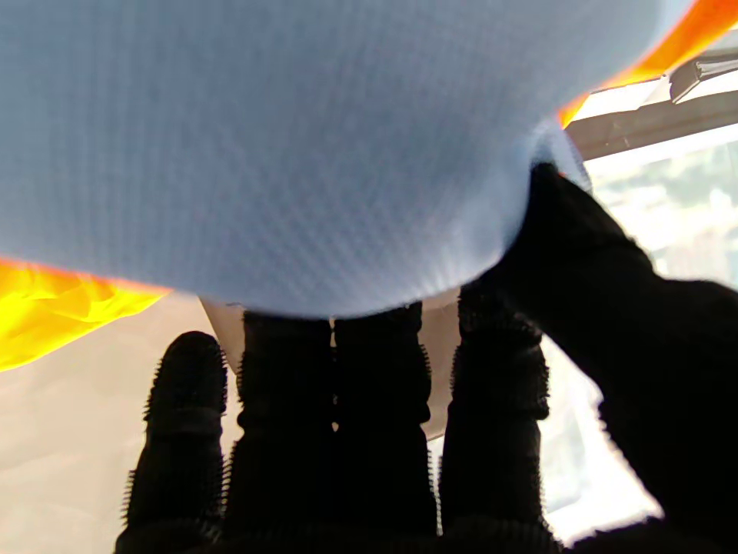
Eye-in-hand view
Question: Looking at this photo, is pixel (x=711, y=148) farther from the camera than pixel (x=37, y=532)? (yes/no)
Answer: yes

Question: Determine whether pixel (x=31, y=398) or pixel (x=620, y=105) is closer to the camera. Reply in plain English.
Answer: The nearer one is pixel (x=31, y=398).

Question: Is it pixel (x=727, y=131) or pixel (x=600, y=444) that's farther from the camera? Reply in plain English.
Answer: Pixel (x=727, y=131) is deeper.

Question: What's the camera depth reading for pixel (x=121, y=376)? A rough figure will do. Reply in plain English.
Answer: It's roughly 534 millimeters from the lens.

